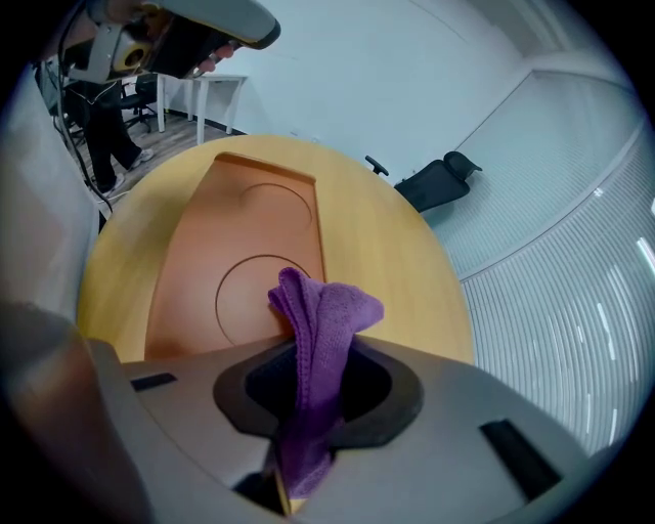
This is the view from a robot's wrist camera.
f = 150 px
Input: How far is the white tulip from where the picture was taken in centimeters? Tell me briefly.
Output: I can't see the white tulip here.
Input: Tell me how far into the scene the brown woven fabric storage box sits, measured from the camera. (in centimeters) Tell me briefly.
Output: I can't see the brown woven fabric storage box here.
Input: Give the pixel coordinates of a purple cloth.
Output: (x=323, y=307)
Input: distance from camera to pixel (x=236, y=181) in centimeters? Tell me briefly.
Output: About 15.5 cm from the camera.
